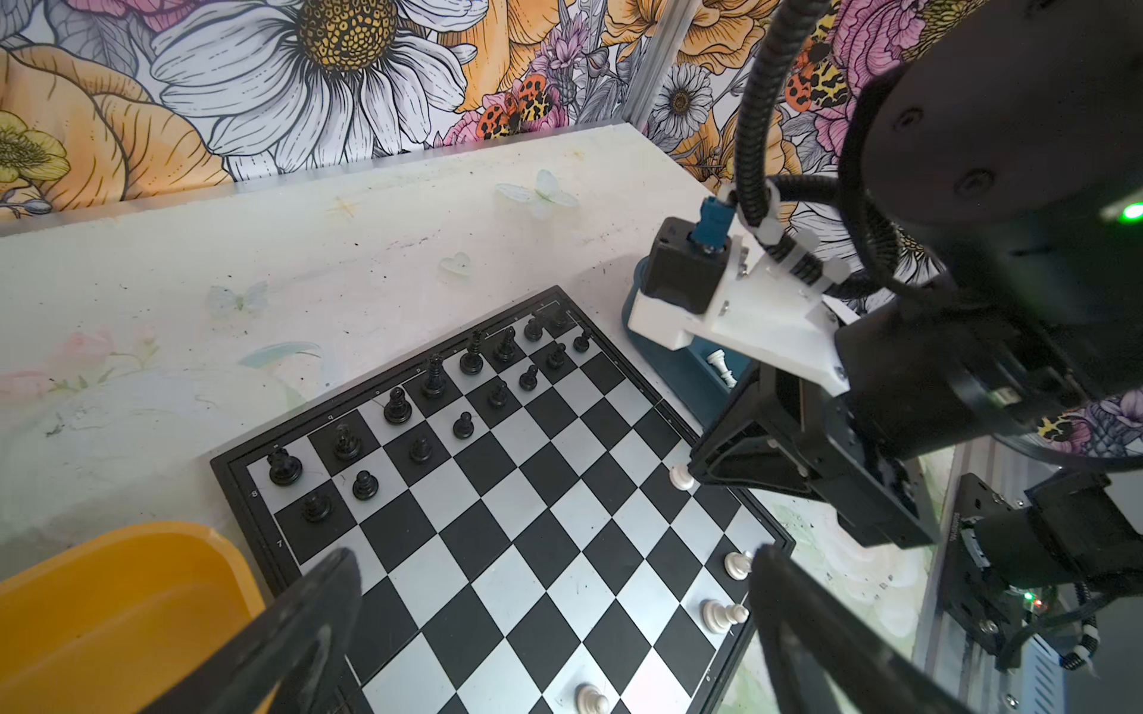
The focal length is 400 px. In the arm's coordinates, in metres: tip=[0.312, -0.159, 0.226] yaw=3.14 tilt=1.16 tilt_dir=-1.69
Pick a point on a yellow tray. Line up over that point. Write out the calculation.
Yellow tray: at (116, 616)
Spot straight below the gripper: (465, 648)
Gap right in the picture ~ -0.182 m
Gap up in the picture ~ 0.011 m
Picture right, in the arm's axes = (cos(yaw), sin(yaw)) = (cos(3.14), sin(3.14)) = (-1.000, 0.002)
Picture up, in the arm's axes = (-sin(yaw), cos(yaw)) = (-0.002, -1.000)
Move = gap right * picture right + gap up * picture up = -0.182 * (-1.000, 0.002) + 0.011 * (-0.002, -1.000) = (0.182, -0.011) m
Target = tip + move = (0.312, -0.159) + (0.182, -0.011) = (0.494, -0.170) m
Length of the move = sqrt(0.182**2 + (-0.011)**2) = 0.182 m
Already lined up (within 0.02 m)? 0.182 >= 0.02, so no
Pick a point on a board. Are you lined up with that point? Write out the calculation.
Board: at (533, 548)
Spot straight below the gripper: (465, 648)
Gap right in the picture ~ 0.040 m
Gap up in the picture ~ 0.054 m
Picture right, in the arm's axes = (cos(yaw), sin(yaw)) = (cos(3.14), sin(3.14)) = (-1.000, 0.002)
Picture up, in the arm's axes = (-sin(yaw), cos(yaw)) = (-0.002, -1.000)
Move = gap right * picture right + gap up * picture up = 0.040 * (-1.000, 0.002) + 0.054 * (-0.002, -1.000) = (-0.040, -0.054) m
Target = tip + move = (0.312, -0.159) + (-0.040, -0.054) = (0.272, -0.213) m
Length of the move = sqrt((-0.040)**2 + (-0.054)**2) = 0.067 m
Lined up (within 0.02 m)? 0.067 >= 0.02, so no
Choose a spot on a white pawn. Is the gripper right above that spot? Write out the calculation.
White pawn: at (720, 616)
Spot straight below the gripper: (465, 648)
Gap right in the picture ~ 0.178 m
Gap up in the picture ~ 0.017 m
Picture right, in the arm's axes = (cos(yaw), sin(yaw)) = (cos(3.14), sin(3.14)) = (-1.000, 0.002)
Picture up, in the arm's axes = (-sin(yaw), cos(yaw)) = (-0.002, -1.000)
Move = gap right * picture right + gap up * picture up = 0.178 * (-1.000, 0.002) + 0.017 * (-0.002, -1.000) = (-0.178, -0.017) m
Target = tip + move = (0.312, -0.159) + (-0.178, -0.017) = (0.134, -0.176) m
Length of the move = sqrt((-0.178)**2 + (-0.017)**2) = 0.179 m
Lined up (within 0.02 m)? 0.179 >= 0.02, so no
